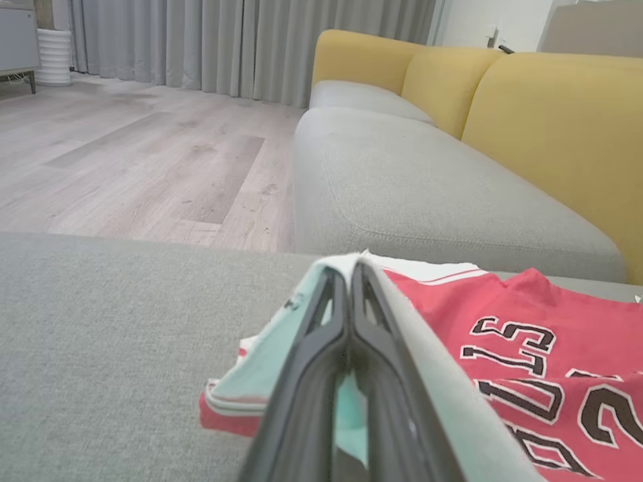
> Checking: how far is the floor located at [79, 158] from my camera right now (millimeters)?
1566 millimeters.
> Depth estimate for the point at [336, 90], please. Use millimeters.
2071 millimeters.
> From where this photo was taken, how far away is the point at [577, 388] (millimeters)?
224 millimeters.
> From this vantage point, how far off is the point at [21, 449] (millimeters)?
181 millimeters.
> Find the depth of the point at [356, 41]. Use millimeters.
2554 millimeters.
> Is the point at [47, 412] at a shallower depth than the point at [531, 330]? True or false?
True.
> What distance separates the point at [195, 24] from the camera (millimeters)?
3182 millimeters.
